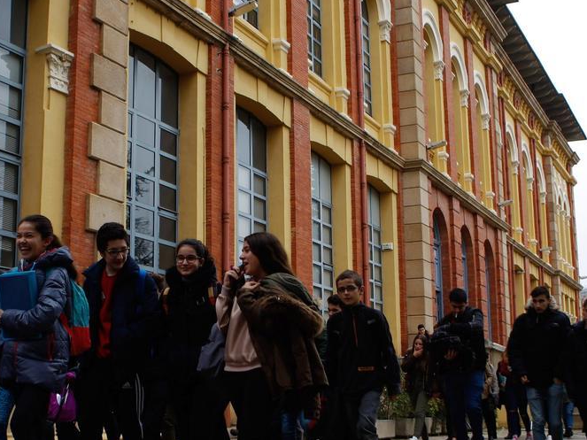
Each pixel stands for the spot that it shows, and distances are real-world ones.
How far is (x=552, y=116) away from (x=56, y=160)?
3781 cm

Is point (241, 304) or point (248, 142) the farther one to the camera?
point (248, 142)

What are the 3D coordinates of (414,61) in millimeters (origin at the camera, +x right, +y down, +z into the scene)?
(3170, -4160, 23432)

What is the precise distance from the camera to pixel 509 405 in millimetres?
15294

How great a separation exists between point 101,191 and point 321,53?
9.68 meters

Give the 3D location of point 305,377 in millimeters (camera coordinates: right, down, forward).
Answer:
(70, 913, 5123)

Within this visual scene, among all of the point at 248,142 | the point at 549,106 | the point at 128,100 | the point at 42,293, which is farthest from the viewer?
the point at 549,106

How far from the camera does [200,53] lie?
14.7 m

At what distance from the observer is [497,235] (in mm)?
31470

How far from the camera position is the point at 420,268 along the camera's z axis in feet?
73.9

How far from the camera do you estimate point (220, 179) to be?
582 inches

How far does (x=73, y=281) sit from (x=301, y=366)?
144cm

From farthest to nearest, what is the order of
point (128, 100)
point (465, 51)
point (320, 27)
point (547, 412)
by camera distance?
point (465, 51)
point (320, 27)
point (128, 100)
point (547, 412)

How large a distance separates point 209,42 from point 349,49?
638cm

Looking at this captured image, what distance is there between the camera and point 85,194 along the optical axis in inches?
441

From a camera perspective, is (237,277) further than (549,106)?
No

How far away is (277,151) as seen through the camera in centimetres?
1713

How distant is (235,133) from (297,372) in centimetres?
1108

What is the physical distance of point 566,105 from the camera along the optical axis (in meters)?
44.5

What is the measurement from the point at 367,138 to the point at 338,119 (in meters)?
1.69

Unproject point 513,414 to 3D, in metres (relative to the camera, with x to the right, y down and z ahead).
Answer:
(3.72, 3.31, 15.25)

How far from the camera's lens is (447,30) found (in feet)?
89.7

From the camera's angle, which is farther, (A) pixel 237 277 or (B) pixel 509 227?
(B) pixel 509 227
